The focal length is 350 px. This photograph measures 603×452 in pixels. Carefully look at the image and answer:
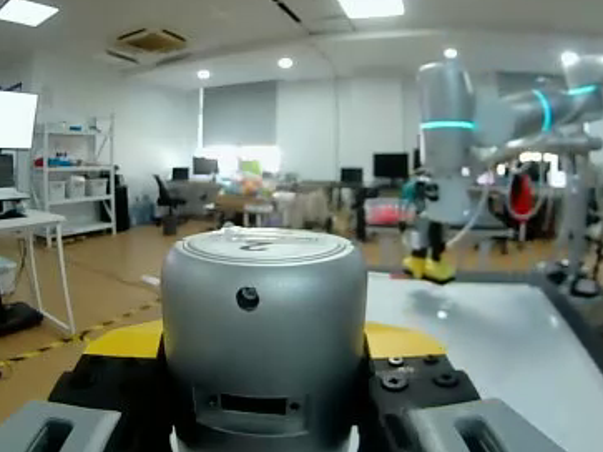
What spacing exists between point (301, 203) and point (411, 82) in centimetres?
247.3

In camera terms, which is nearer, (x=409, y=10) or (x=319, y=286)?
(x=319, y=286)

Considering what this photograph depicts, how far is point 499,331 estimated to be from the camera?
51.0 cm

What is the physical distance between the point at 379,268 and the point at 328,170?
13.937 ft

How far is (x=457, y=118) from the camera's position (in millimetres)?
551

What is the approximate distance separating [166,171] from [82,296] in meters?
3.446

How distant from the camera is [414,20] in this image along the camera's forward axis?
3.293 metres

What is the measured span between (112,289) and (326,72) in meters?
4.073

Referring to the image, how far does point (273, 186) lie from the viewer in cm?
265.2

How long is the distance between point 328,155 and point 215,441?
5.081 meters

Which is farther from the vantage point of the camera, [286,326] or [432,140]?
[432,140]

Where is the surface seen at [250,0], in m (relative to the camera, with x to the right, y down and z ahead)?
(-0.465, -2.144, 2.849)

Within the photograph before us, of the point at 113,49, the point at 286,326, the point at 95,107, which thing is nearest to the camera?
the point at 286,326

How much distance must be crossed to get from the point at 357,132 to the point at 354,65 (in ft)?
3.180

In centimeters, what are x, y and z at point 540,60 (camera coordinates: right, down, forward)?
(355.0, -219.0, 381.4)

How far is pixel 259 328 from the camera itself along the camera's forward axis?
2.79 inches

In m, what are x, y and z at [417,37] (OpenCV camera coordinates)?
(1.419, -2.145, 3.541)

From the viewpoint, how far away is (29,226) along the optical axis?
54.37 inches

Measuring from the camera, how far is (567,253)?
1.873 metres

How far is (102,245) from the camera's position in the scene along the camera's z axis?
3.844 m

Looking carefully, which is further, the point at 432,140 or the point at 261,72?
the point at 261,72

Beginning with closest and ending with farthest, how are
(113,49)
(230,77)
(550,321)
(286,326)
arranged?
1. (286,326)
2. (550,321)
3. (113,49)
4. (230,77)

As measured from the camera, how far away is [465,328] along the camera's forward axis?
1.774 feet
